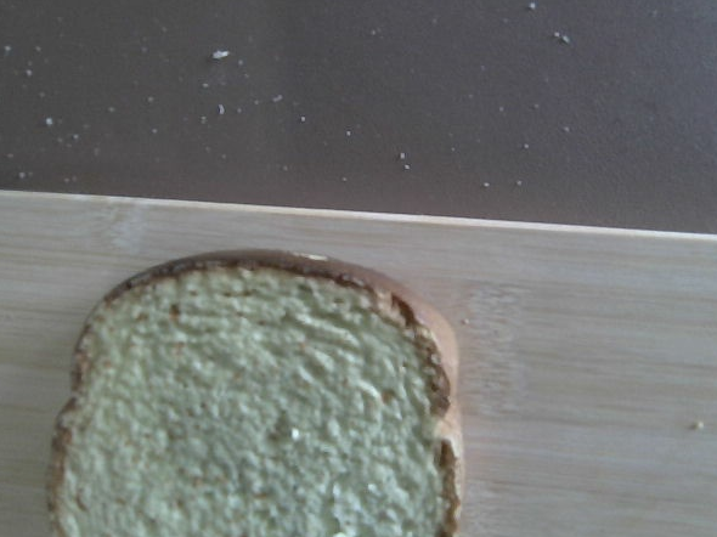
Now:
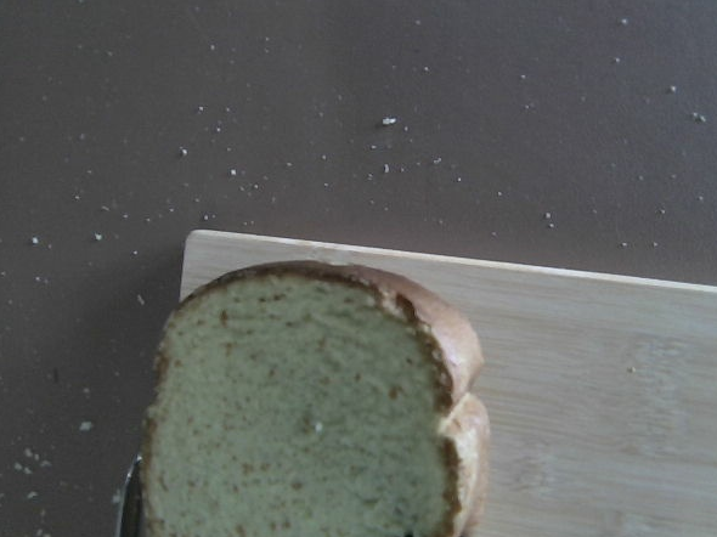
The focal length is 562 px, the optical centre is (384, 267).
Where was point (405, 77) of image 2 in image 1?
[236, 2]
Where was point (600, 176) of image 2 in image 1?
[458, 109]
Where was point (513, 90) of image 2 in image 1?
[357, 14]
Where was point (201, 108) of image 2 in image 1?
[7, 48]
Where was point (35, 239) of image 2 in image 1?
out of view
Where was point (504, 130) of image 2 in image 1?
[350, 60]
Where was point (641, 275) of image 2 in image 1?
[505, 218]
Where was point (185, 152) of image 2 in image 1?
out of view
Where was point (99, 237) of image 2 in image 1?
out of view
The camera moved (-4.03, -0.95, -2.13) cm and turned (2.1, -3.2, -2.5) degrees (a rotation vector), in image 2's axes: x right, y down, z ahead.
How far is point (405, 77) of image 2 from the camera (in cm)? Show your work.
Same point in image 1: (236, 2)
Lens distortion: small
Without the rotation = (236, 2) rotated by (-2.1, 3.2, 2.5) degrees = (282, 25)
Shift in x = 282 - 405 = -123 px
Pixels from centre = 282 - 384 = -102 px
Depth = (focal length * move right - pixels from centre * move ahead) / shift = (562 * (-4.03) - (-102) * (-2.13)) / (-123) = (-2264.86 - 217.26) / (-123) = -2482.12 / (-123) = 20.2 cm
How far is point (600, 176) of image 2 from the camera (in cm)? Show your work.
Same point in image 1: (458, 109)
Lens distortion: small
Without the rotation = (458, 109) rotated by (-2.1, 3.2, 2.5) degrees = (496, 134)
Shift in x = 496 - 600 = -104 px
Pixels from centre = 496 - 384 = 112 px
Depth = (focal length * move right - pixels from centre * move ahead) / shift = (562 * (-4.03) - 112 * (-2.13)) / (-104) = (-2264.86 - (-238.56)) / (-104) = -2026.3 / (-104) = 19.5 cm
